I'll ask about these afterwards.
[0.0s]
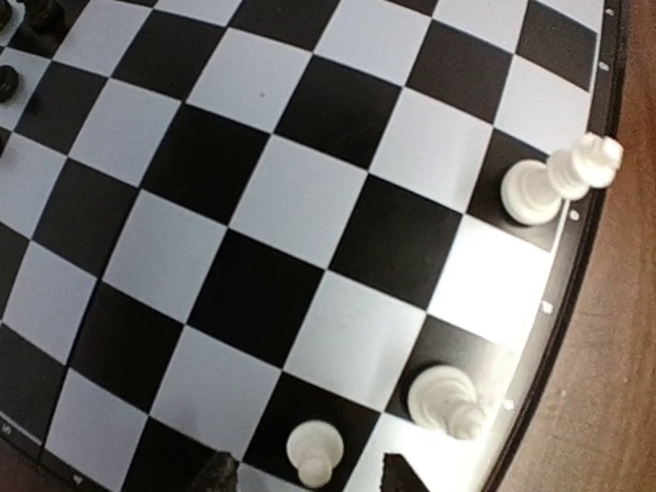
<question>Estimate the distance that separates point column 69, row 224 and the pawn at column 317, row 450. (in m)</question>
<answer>roughly 0.11 m</answer>
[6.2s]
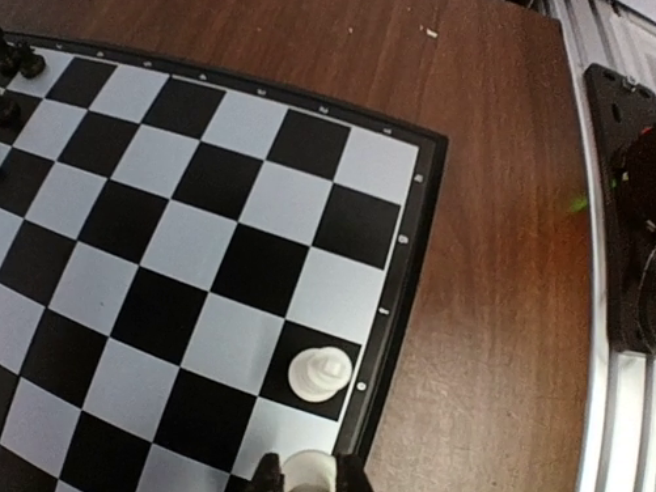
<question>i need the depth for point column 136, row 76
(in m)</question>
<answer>roughly 0.20 m</answer>
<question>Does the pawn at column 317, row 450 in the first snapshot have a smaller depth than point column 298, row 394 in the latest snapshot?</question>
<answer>yep</answer>
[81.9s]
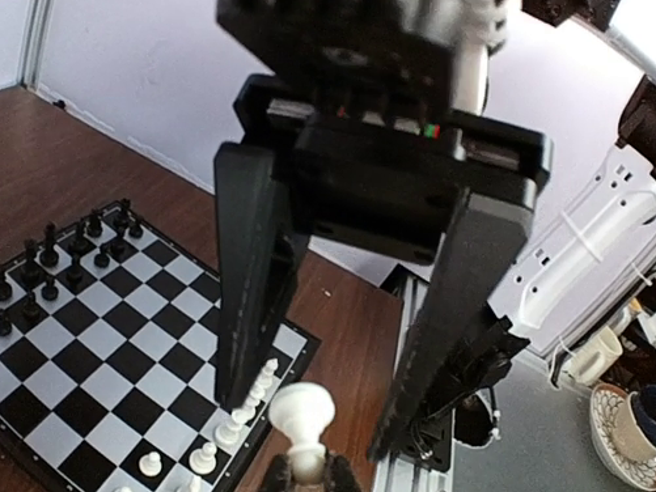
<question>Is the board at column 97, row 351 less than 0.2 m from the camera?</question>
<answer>nope</answer>
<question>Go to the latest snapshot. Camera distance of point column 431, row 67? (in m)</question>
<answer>roughly 0.06 m</answer>
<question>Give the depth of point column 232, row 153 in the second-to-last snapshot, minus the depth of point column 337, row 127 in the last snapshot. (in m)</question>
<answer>0.06 m</answer>
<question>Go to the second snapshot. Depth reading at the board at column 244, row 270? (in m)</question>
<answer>roughly 0.17 m</answer>
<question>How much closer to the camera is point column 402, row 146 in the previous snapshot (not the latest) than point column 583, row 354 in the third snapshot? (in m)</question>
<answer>0.43 m</answer>
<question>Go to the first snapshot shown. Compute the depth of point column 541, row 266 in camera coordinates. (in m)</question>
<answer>roughly 0.13 m</answer>
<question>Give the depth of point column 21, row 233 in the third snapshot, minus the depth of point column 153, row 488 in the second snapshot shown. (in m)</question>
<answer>0.24 m</answer>
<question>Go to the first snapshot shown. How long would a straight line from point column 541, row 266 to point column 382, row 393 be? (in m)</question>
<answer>roughly 0.06 m</answer>
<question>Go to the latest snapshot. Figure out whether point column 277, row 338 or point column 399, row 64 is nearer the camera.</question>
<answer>point column 399, row 64</answer>
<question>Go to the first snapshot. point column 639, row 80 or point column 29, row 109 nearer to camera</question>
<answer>point column 29, row 109</answer>
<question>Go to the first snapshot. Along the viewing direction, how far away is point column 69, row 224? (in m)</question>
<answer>roughly 0.13 m</answer>
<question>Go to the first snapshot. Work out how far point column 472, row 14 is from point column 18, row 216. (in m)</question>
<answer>roughly 0.18 m</answer>
